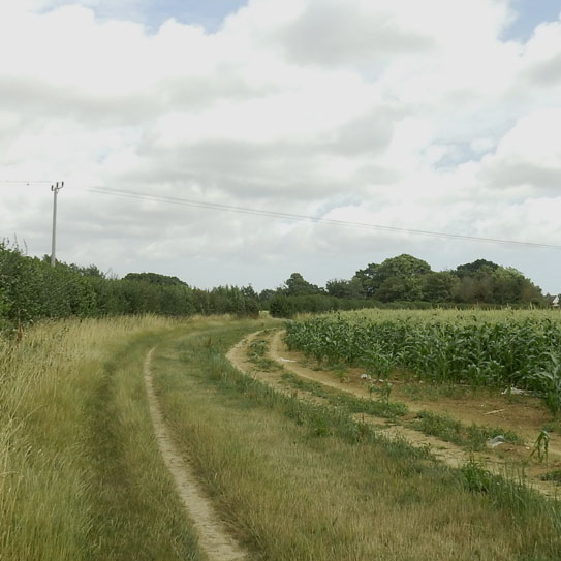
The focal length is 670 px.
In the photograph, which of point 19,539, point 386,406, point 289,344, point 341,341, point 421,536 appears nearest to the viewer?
point 19,539

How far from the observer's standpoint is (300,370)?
24.7 m

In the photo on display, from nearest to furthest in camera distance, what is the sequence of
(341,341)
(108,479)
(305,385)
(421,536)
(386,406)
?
(421,536) < (108,479) < (386,406) < (305,385) < (341,341)

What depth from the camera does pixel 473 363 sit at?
1768 centimetres

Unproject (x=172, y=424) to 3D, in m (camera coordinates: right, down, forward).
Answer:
(-2.05, 2.73, 12.77)

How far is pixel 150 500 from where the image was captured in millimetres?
7761

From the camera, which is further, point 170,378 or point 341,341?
point 341,341

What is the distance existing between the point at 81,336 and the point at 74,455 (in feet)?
55.9

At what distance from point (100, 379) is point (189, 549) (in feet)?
38.4

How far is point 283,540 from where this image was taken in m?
6.25

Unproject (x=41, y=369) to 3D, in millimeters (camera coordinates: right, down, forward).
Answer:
(-4586, 1721, 13017)

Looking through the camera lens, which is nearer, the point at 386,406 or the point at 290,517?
the point at 290,517

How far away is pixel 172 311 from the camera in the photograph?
5768cm

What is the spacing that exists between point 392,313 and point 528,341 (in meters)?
20.2

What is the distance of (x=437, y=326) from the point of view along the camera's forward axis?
21354 mm

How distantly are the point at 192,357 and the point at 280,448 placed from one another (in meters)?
16.8

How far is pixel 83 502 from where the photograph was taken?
7089 millimetres

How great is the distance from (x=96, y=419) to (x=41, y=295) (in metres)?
17.9

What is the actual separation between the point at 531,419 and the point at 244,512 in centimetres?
771

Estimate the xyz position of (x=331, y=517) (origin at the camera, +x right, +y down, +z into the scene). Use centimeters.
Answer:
(52, 242, 683)

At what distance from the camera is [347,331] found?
27959mm

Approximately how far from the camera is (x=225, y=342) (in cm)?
3790

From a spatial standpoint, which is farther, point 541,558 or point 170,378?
point 170,378
